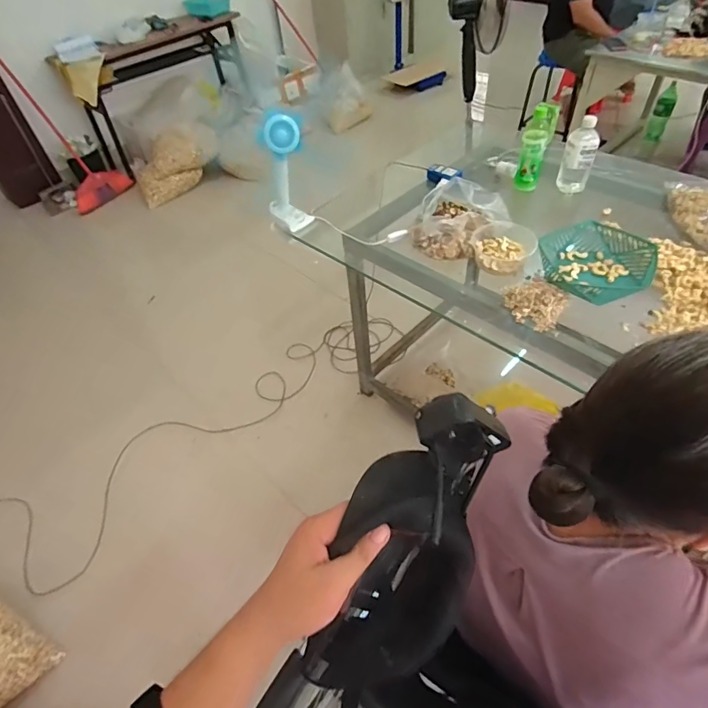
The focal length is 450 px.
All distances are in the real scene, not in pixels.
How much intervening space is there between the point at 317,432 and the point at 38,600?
36.16 inches

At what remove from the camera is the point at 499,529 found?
20.24 inches

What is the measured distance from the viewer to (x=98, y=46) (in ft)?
7.372

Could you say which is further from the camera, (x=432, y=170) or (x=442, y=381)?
(x=442, y=381)

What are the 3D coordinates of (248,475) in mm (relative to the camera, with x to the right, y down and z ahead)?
(-351, 406, 1512)

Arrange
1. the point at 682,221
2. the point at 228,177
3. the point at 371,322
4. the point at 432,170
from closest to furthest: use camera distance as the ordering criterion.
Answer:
the point at 682,221
the point at 432,170
the point at 371,322
the point at 228,177

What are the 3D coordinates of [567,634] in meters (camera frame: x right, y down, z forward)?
(0.216, 0.284, 0.458)

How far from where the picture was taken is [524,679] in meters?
0.683

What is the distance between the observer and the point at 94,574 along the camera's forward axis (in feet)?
4.267

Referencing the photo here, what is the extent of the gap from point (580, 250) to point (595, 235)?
0.053m

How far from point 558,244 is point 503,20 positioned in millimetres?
1383

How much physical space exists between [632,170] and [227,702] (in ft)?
9.078

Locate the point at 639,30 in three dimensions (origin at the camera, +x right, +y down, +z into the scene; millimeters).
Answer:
(1174, -1331, 1862)

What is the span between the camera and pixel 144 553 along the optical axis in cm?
134.5

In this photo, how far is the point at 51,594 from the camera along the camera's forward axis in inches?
49.16

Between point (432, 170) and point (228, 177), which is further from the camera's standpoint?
point (228, 177)

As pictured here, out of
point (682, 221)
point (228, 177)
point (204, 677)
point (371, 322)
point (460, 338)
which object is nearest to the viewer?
point (204, 677)

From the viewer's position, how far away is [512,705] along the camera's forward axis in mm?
680

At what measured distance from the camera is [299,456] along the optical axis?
1.574 m

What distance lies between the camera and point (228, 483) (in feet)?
4.873

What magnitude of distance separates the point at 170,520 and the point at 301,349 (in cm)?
77.0

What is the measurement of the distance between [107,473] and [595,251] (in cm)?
158.0

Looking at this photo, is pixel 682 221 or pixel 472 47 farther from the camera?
pixel 472 47
